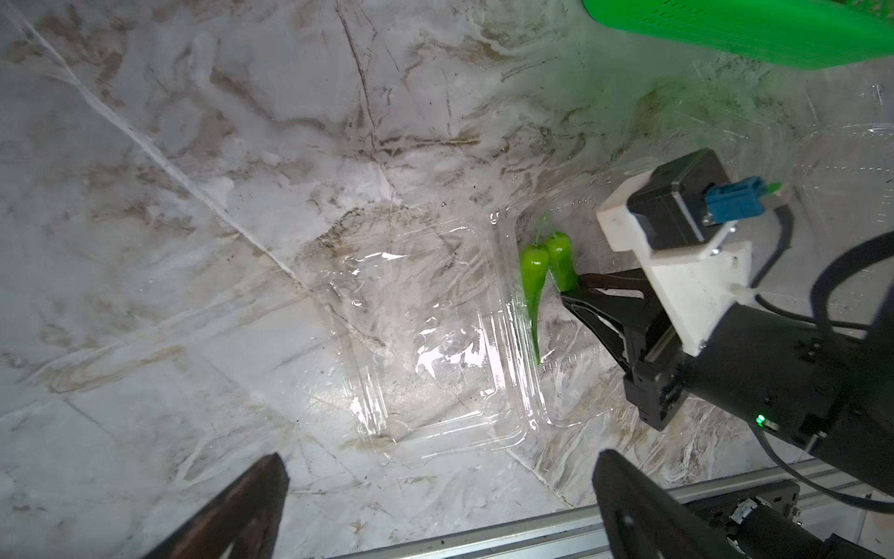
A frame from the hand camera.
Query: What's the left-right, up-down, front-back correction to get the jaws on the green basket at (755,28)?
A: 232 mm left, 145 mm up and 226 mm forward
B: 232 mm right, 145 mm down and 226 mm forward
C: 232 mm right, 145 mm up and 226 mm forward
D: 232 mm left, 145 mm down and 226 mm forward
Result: C
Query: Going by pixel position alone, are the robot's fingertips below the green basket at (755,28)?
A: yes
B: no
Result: A
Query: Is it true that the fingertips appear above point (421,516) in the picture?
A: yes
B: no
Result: A
